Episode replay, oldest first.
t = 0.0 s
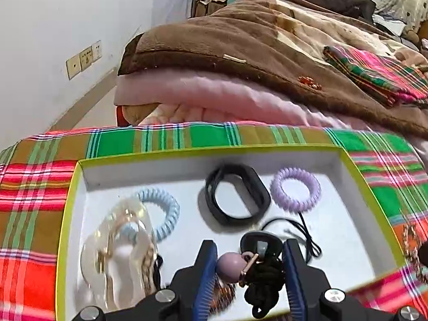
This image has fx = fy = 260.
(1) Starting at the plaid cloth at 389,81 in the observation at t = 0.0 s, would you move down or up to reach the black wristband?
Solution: down
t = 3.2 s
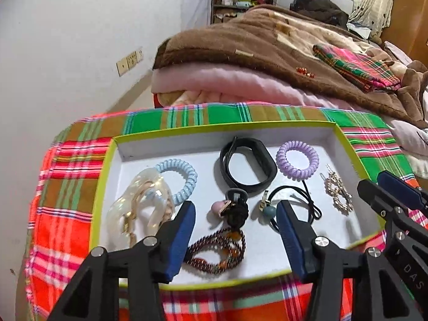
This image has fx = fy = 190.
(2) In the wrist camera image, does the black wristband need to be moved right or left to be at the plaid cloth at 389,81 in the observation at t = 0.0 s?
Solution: right
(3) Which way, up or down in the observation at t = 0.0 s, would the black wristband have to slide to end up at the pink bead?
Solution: down
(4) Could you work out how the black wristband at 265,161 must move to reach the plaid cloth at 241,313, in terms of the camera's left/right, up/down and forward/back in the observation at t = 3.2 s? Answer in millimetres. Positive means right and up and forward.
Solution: [-26, -125, -77]
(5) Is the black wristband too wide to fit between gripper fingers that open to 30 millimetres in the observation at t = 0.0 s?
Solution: yes
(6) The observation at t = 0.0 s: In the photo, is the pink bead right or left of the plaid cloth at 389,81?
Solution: left
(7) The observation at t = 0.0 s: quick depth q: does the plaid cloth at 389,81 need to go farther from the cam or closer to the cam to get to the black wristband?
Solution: closer
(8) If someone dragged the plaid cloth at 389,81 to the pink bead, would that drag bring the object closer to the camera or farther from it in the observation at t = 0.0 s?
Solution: closer
